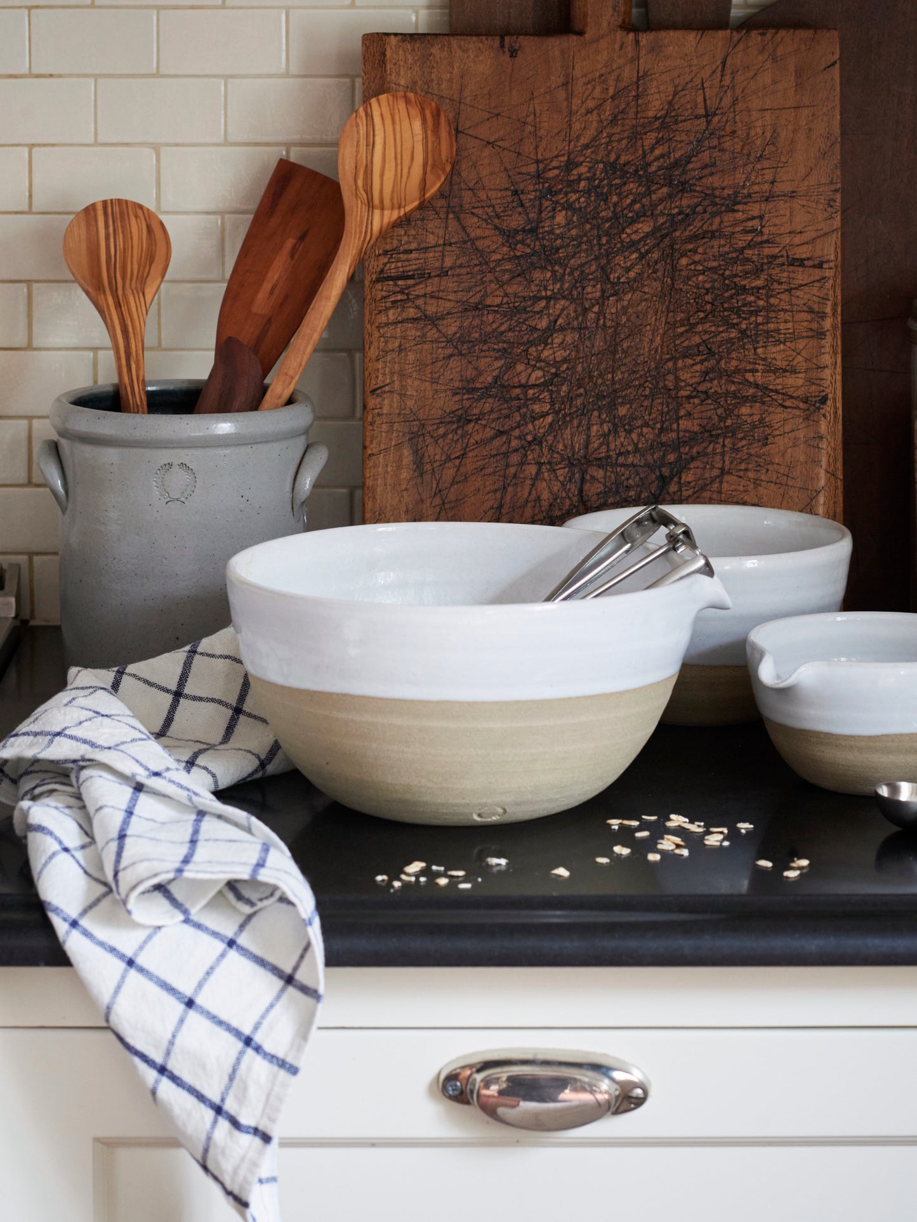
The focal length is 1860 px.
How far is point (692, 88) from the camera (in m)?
1.315
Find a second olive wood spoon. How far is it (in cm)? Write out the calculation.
Position in the image: (373, 200)
Edges: (273, 406), (422, 98)
Size in pixels = sqrt((422 - 273)^2 + (406 - 98)^2) = 342 px
Physical size ≈ 23.5 cm
Distance from the camera = focal length * physical size / size in pixels = 1860 * 23.5 / 342 = 127.8 cm
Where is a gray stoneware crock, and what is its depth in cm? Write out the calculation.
Position in the image: (166, 512)
Edges: (64, 651), (296, 393)
Size in pixels = sqrt((296 - 64)^2 + (651 - 393)^2) = 347 px
Physical size ≈ 22.9 cm
Distance from the camera = focal length * physical size / size in pixels = 1860 * 22.9 / 347 = 122.7 cm
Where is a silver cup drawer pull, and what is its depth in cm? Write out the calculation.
Position in the image: (544, 1085)
Edges: (439, 1083), (647, 1090)
Size in pixels = sqrt((647 - 439)^2 + (1090 - 1083)^2) = 208 px
Physical size ≈ 10.3 cm
Distance from the camera = focal length * physical size / size in pixels = 1860 * 10.3 / 208 = 92.1 cm
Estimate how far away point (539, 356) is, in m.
1.336
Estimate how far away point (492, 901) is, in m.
0.921
